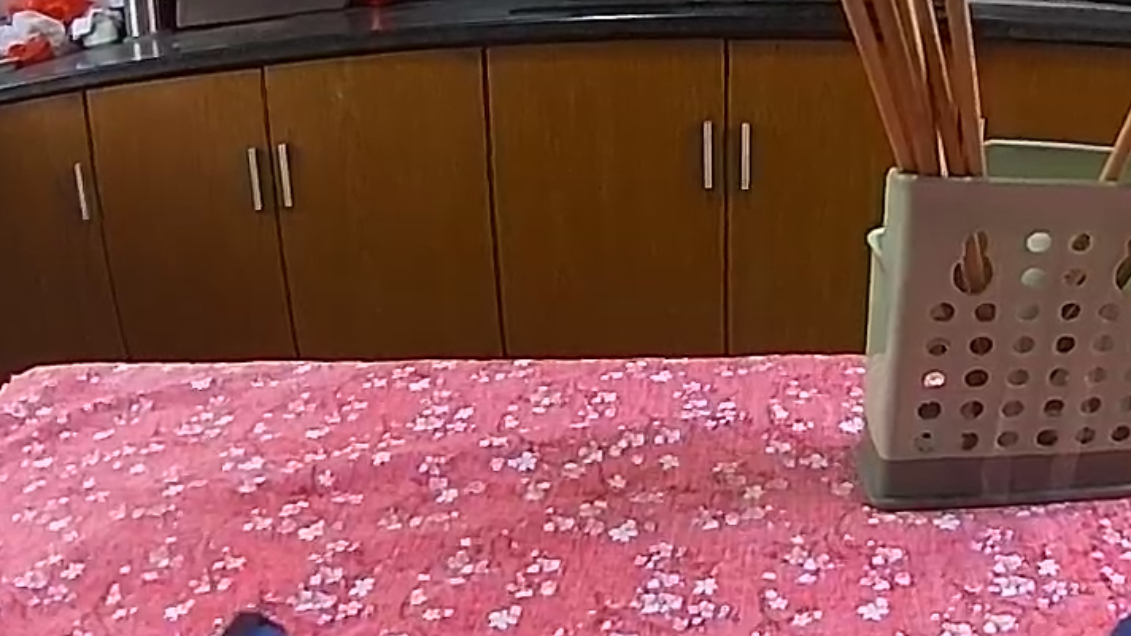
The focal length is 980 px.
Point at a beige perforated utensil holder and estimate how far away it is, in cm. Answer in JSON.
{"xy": [1031, 288], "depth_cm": 36.9}
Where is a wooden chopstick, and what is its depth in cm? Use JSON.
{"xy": [969, 102], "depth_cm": 33.0}
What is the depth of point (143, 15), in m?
1.86
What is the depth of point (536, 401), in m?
0.50
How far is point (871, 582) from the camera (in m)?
0.35
